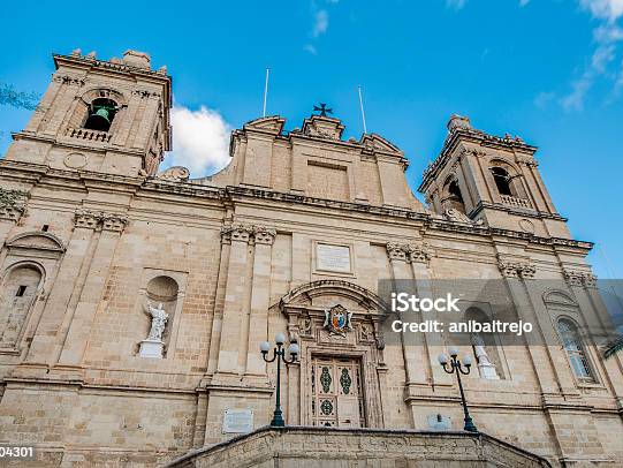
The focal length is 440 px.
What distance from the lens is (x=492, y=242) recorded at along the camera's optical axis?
710 inches

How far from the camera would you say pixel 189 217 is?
1522cm

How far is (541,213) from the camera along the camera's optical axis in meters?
20.0

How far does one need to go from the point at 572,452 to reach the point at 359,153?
13.0 m

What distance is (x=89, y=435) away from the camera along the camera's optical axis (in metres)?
10.6

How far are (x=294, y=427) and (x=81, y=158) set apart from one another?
12.6 metres

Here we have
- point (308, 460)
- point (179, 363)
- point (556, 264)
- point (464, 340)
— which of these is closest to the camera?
point (308, 460)

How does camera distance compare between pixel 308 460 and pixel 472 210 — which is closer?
pixel 308 460

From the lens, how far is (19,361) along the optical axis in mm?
11261

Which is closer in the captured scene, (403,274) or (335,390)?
(335,390)

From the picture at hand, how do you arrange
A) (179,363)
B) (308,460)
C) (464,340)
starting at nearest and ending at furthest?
(308,460)
(179,363)
(464,340)

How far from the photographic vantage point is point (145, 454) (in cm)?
1061

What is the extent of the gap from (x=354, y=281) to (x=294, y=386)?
4.24 meters

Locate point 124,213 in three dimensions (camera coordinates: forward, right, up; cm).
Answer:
(1455, -618, 67)

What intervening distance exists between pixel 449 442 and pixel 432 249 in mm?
8838

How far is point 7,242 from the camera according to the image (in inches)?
516

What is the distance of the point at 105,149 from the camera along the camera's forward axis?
16.2 m

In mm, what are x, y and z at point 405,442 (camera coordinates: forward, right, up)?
(9253, 2000, -4400)

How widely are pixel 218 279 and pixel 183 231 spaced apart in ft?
7.30

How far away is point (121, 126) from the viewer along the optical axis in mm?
17331

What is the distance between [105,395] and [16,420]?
1.89 meters

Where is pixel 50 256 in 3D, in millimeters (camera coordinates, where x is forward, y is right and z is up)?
(13295, -7909, -678)

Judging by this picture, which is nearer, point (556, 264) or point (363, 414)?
point (363, 414)
